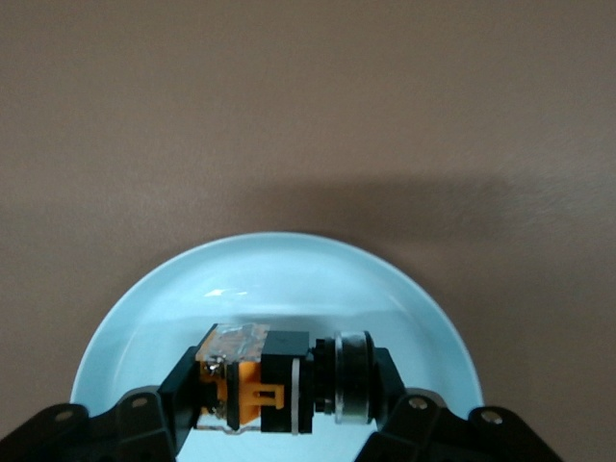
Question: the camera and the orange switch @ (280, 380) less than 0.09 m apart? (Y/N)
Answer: N

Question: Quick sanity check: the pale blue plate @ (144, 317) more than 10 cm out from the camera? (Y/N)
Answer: Y

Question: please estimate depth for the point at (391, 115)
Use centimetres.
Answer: Approximately 17.4 cm

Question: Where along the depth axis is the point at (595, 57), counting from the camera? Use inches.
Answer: Approximately 6.8 in

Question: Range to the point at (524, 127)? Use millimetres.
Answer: Approximately 175 mm

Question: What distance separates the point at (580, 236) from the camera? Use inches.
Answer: Approximately 7.0 in

